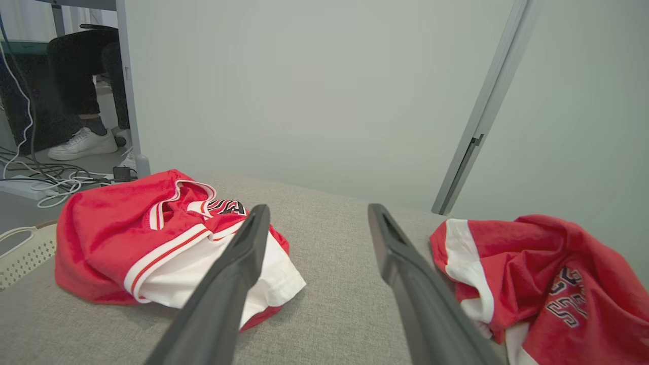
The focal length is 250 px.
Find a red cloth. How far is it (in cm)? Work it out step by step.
Position in the image: (122, 219)
Opposite edges: (63, 288), (192, 179)
Span in pixels = √((192 - 63)² + (288 - 179)²) = 169 px
Physical span ≈ 18.4 cm
Distance = focal length × physical span / span in pixels = 250 × 18.4 / 169 = 27.2 cm
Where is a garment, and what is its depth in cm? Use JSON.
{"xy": [548, 285], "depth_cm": 23.8}
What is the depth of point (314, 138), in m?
0.724
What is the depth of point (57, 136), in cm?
110.6
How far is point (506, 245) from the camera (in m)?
0.275
